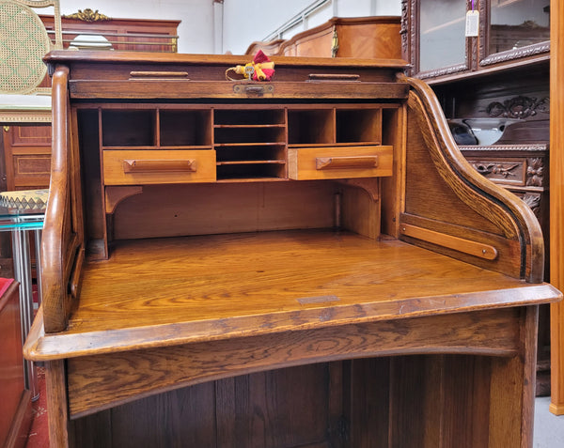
### Is it the carved wooden scroll arm at x=62, y=214 or the curved desk side panel at x=462, y=201 that's closer to the camera? Answer in a sentence.
Of the carved wooden scroll arm at x=62, y=214 and the curved desk side panel at x=462, y=201, the one in front from the camera's view is the carved wooden scroll arm.

### Point x=540, y=203 closer than 400 cm to the lens? Yes or no?
Yes.

### Quick one: depth of point x=393, y=314, in cm? Tell me briefly.
The camera sees point x=393, y=314 at a depth of 151 cm.

### Please report the distance between the lens and point x=373, y=156. Measure in cm. Answer in a sentence.
From the viewpoint of this photo, point x=373, y=156 is 192 cm away.

### Measure the straight-line distance from the carved wooden scroll arm at x=62, y=214 to the curved desk side panel at x=462, y=201. Measure in cm. Answer in a sentence.
The direct distance between the carved wooden scroll arm at x=62, y=214 and the curved desk side panel at x=462, y=201 works out to 85 cm.

### Please report the distance between the lens and point x=222, y=193. Measure in cm. Tell me briefly.
Point x=222, y=193 sits 207 cm from the camera.

